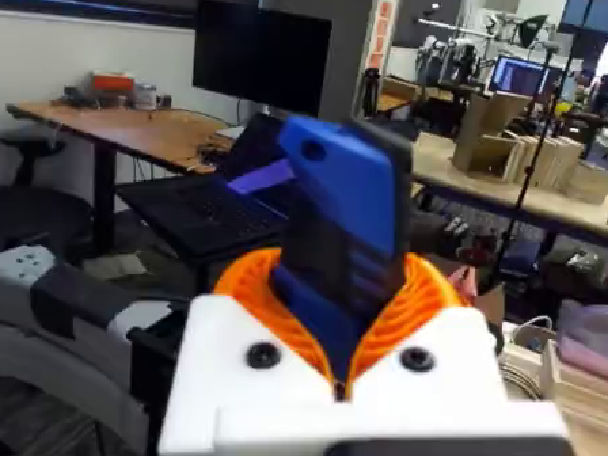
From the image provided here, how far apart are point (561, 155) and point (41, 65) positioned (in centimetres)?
220.5

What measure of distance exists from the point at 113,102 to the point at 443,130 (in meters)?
3.02

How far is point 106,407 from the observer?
430 mm

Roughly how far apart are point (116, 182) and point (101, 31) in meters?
0.77

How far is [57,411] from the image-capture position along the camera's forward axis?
1586 mm

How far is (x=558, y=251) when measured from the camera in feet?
8.72

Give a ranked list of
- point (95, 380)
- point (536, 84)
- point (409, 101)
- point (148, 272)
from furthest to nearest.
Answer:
point (536, 84), point (409, 101), point (148, 272), point (95, 380)

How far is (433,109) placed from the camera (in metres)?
4.36

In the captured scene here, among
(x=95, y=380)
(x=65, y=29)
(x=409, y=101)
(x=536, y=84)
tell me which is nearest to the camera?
(x=95, y=380)

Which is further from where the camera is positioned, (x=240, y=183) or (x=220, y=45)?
(x=220, y=45)

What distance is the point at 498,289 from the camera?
1.05 metres

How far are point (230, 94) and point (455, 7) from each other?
4.37 m

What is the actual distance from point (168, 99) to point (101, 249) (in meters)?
0.85

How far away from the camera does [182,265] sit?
98.65 inches

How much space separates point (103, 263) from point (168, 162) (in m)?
0.93

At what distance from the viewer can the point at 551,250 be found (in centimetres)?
278.9

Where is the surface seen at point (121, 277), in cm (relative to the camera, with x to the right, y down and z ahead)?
(-83.0, 22.5, 231.5)

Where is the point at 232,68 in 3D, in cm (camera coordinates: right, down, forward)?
(-28.1, -63.3, 197.2)

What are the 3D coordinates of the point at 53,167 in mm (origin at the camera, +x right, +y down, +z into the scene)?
(-1136, -276, 2313)

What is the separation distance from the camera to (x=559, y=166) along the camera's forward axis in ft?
7.06

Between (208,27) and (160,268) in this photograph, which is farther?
(160,268)

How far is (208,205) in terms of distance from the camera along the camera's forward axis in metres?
1.07

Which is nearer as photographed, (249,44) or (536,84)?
(249,44)
